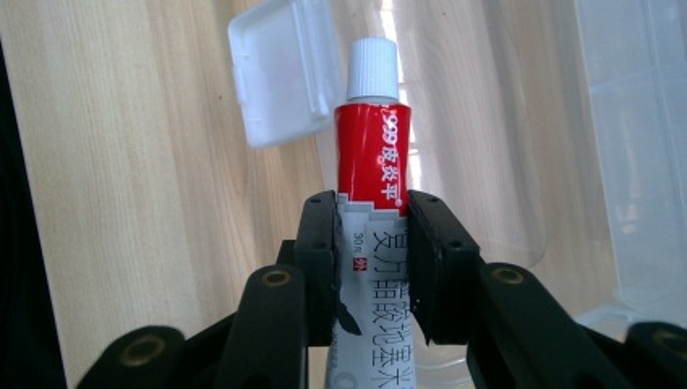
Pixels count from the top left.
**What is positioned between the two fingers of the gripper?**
A red and white tube.

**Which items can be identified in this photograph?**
A capped tube, a white plastic case, clear plastic items, a black gripper and a wood-grain surface.

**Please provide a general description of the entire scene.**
A black two-fingered gripper holds a red and white tube with a white ribbed cap and Chinese lettering. Behind it is a light wood-grain surface with a small white plastic case and clear plastic items on it.

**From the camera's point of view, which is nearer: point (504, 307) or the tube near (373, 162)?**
Point (504, 307) is nearer the lens.

